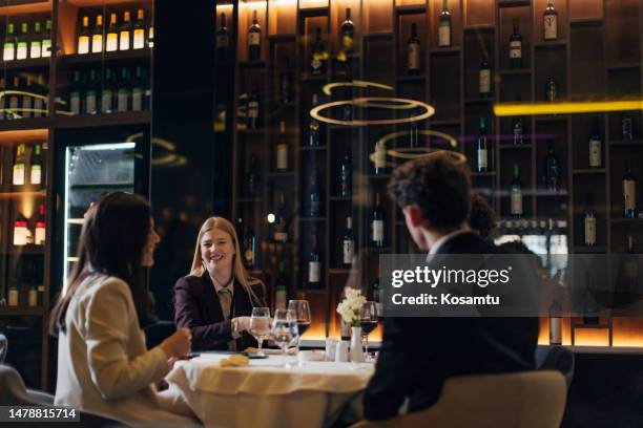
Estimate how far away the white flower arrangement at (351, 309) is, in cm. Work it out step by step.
Opposite edges: (356, 288), (347, 324)
True span ≈ 13.2 cm
Apparent span = √((356 - 347)² + (324 - 288)²) = 37 px
Focal length ≈ 770 px
Depth = focal length · true span / apparent span = 770 · 13.2 / 37 = 274.7 cm
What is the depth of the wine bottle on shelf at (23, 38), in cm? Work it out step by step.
Opposite edges: (22, 21), (21, 60)
True span ≈ 26.9 cm
Apparent span = √((22 - 21)² + (60 - 21)²) = 39 px
Depth = focal length · true span / apparent span = 770 · 26.9 / 39 = 531.1 cm
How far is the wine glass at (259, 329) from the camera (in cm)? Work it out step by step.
Opposite edges: (262, 307), (257, 356)
True span ≈ 17.5 cm
Apparent span = √((262 - 257)² + (356 - 307)²) = 49 px
Depth = focal length · true span / apparent span = 770 · 17.5 / 49 = 275.0 cm
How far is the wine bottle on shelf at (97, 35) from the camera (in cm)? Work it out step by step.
Opposite edges: (97, 14), (96, 53)
True span ≈ 26.6 cm
Apparent span = √((97 - 96)² + (53 - 14)²) = 39 px
Depth = focal length · true span / apparent span = 770 · 26.6 / 39 = 525.2 cm
